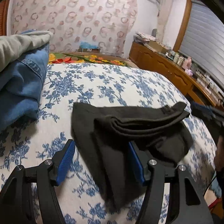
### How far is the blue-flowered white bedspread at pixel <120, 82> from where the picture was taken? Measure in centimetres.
29.0 cm

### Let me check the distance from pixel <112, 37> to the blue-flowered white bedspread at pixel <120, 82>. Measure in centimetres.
194.1 cm

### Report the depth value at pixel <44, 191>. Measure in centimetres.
4.0 cm

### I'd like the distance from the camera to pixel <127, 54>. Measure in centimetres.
210.5 cm

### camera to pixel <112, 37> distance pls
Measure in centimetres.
168.6 cm

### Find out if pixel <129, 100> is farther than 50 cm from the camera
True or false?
false

